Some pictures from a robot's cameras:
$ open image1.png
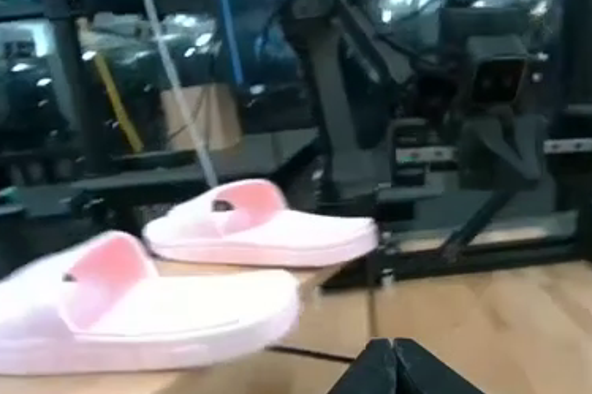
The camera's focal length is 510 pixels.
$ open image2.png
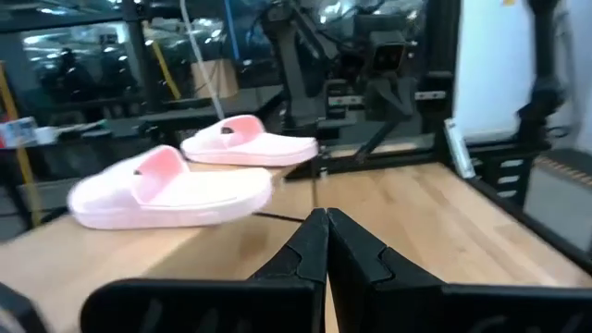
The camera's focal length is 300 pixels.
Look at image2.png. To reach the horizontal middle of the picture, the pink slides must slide right.
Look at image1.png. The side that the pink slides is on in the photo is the left.
